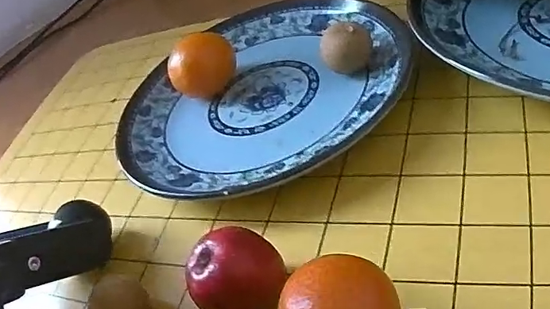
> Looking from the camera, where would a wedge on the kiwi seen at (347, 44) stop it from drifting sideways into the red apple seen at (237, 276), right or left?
left
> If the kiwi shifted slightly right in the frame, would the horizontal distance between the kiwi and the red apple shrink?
no
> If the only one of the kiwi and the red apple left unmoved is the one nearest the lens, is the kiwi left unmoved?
no
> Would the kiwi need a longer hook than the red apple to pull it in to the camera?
yes
